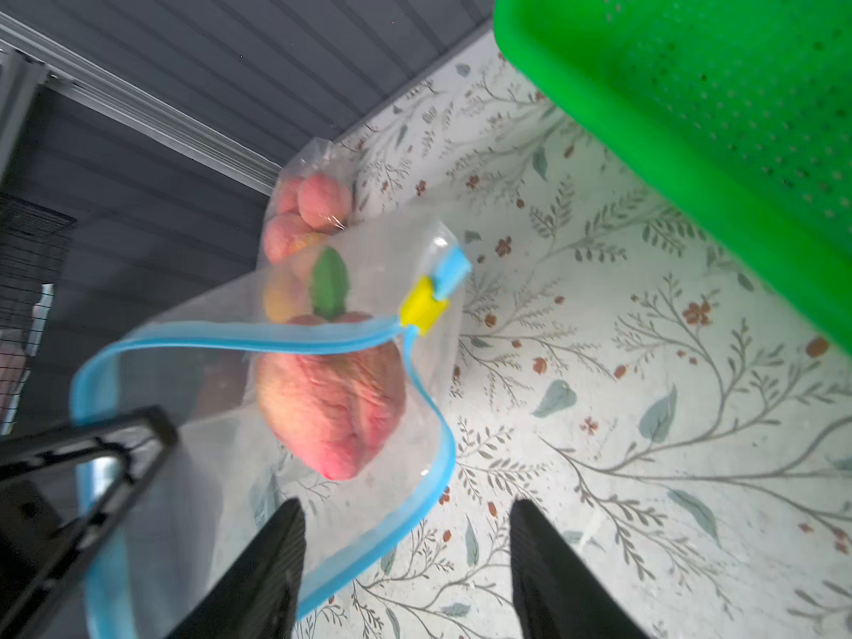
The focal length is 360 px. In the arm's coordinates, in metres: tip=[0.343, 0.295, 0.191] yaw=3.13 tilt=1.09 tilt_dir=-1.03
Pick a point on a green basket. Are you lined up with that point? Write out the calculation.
Green basket: at (745, 139)
Spot straight below the gripper: (622, 495)
Error right in the picture: about 0.101 m
Error up in the picture: about 0.174 m
Picture right, in the arm's axes = (cos(yaw), sin(yaw)) = (cos(3.13), sin(3.13)) = (-1.000, 0.012)
Picture up, in the arm's axes = (-sin(yaw), cos(yaw)) = (-0.012, -1.000)
Move = error right * picture right + error up * picture up = 0.101 * (-1.000, 0.012) + 0.174 * (-0.012, -1.000) = (-0.103, -0.173) m
Target = tip + move = (0.343, 0.295) + (-0.103, -0.173) = (0.240, 0.122) m
Length of the move = sqrt((-0.103)^2 + (-0.173)^2) = 0.201 m
Lined up (within 0.02 m)? 0.201 >= 0.02, so no
